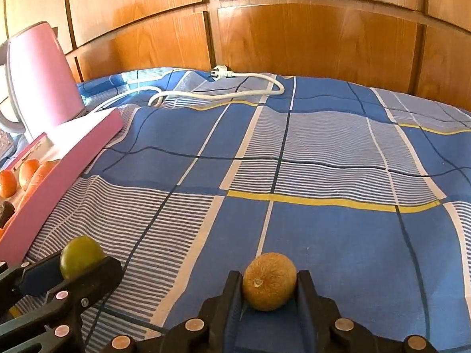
If this shot were displayed mirrored, like a selfie preview, is the green fruit @ (x=80, y=255) on the left or right of the small brown fruit @ (x=269, y=285)? Right
Would it be wrong to deny that the small brown fruit @ (x=269, y=285) is to the left of the green fruit @ (x=80, y=255), from the camera's perspective? No
